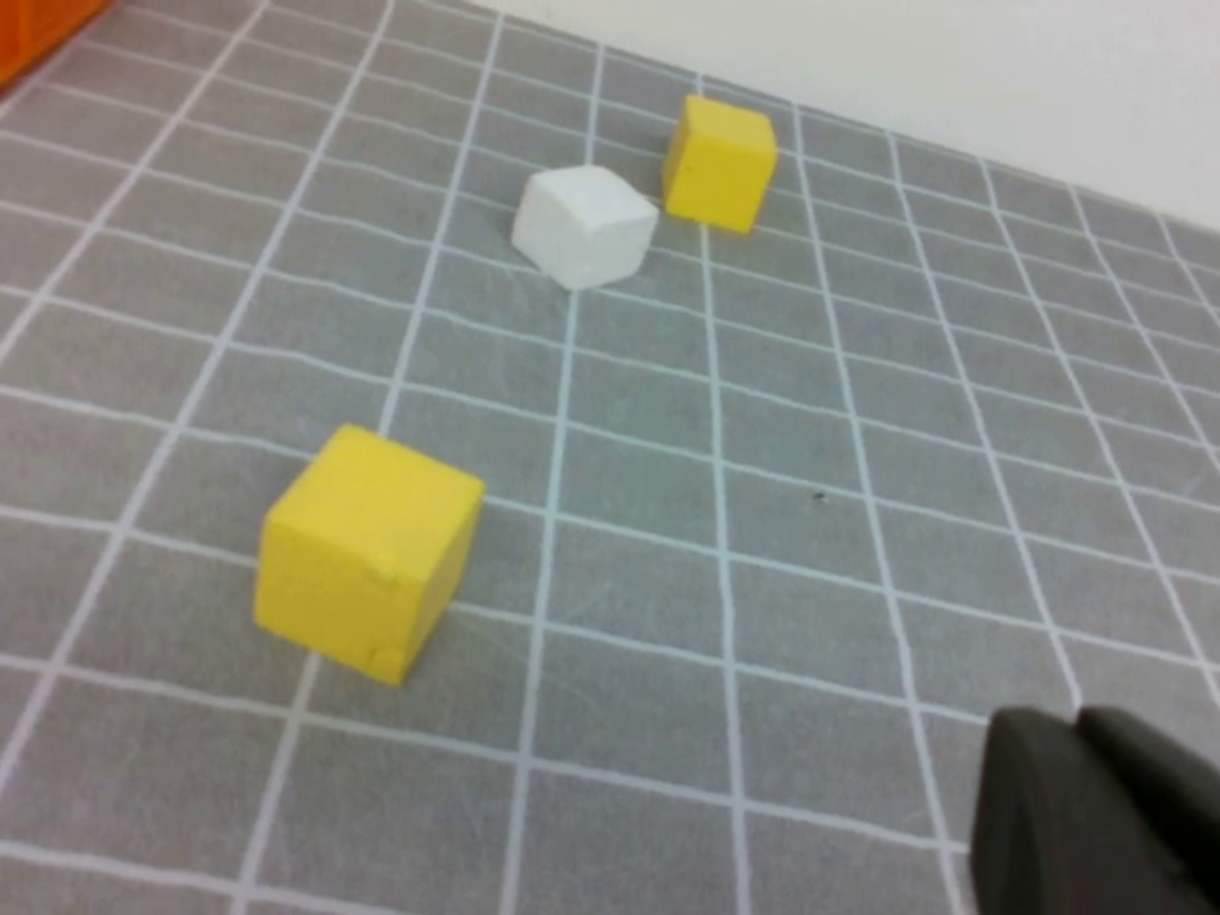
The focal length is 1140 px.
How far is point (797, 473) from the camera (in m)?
0.35
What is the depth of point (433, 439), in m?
0.32
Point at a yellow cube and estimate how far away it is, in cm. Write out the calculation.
Location: (366, 538)
Endpoints: (318, 650), (407, 448)
Apparent size = sqrt((407 - 318)**2 + (650 - 448)**2) = 221 px
True size ~ 4.8 cm
Distance = focal length * true size / apparent size = 1140 * 4.8 / 221 = 24.8 cm
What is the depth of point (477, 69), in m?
0.51
